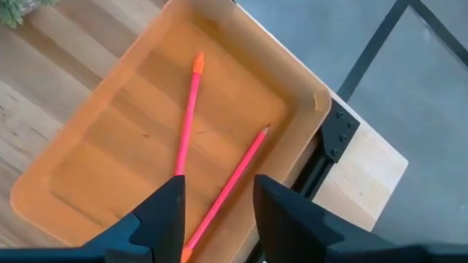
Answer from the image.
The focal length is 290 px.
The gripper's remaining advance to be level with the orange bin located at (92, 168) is 171 millimeters.
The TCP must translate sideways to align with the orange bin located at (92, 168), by 116 millimeters left.
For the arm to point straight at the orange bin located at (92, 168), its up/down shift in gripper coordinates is 79 millimeters down.
